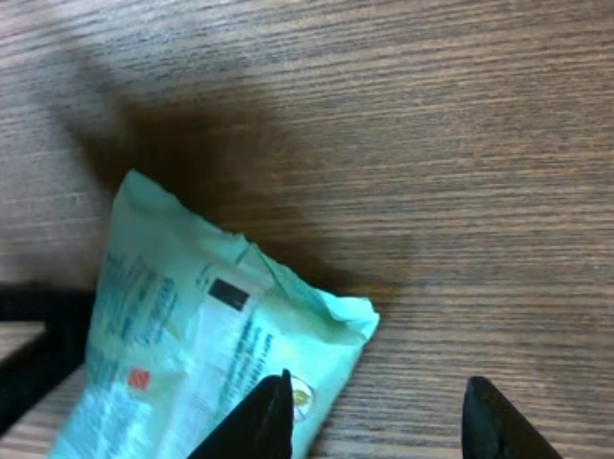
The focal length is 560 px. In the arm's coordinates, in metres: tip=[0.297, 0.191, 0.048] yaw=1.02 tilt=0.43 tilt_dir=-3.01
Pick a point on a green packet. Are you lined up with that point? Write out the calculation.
Green packet: pixel (212, 320)
Where the gripper would land: (438, 306)
Error right in the image ≈ -0.054 m
Error up in the image ≈ -0.002 m
Image right, in the arm's axes = (cos(yaw), sin(yaw)) = (cos(1.02), sin(1.02)) = (0.523, 0.852)
Image up, in the arm's axes = (-sin(yaw), cos(yaw)) = (-0.852, 0.523)
Move = error right · image right + error up · image up = -0.054 · (0.523, 0.852) + (-0.002) · (-0.852, 0.523) = (-0.027, -0.047) m
Goal = tip + move = (0.297, 0.191) + (-0.027, -0.047) = (0.270, 0.144) m
Length of the move = √((-0.027)² + (-0.047)²) = 0.054 m
Lined up (within 0.02 m)? 0.054 ≥ 0.02, so no
